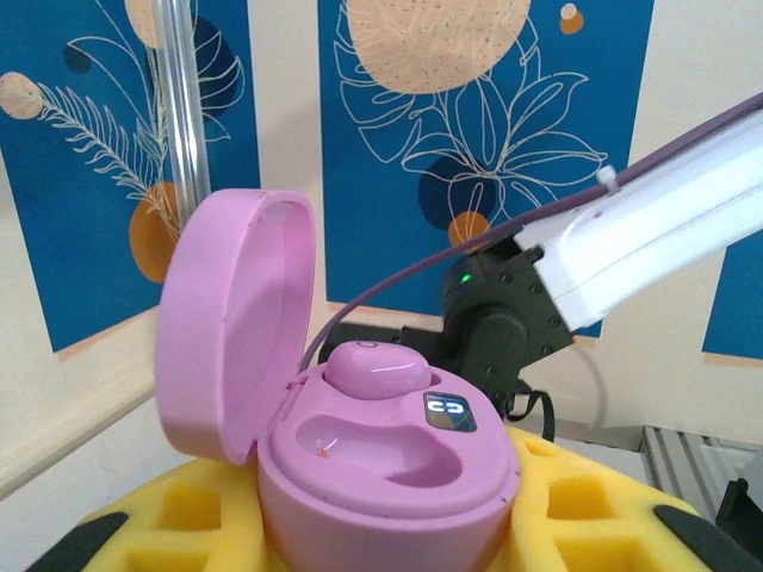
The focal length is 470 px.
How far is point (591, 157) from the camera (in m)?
0.584
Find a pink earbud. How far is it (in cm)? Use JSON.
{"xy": [366, 370], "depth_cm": 8.4}
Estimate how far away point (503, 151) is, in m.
0.617
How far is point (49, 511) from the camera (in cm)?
51.3
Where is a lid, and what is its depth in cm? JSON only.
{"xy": [221, 416], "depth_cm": 5.4}
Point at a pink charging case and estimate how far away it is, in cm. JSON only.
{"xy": [388, 467], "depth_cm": 7.0}
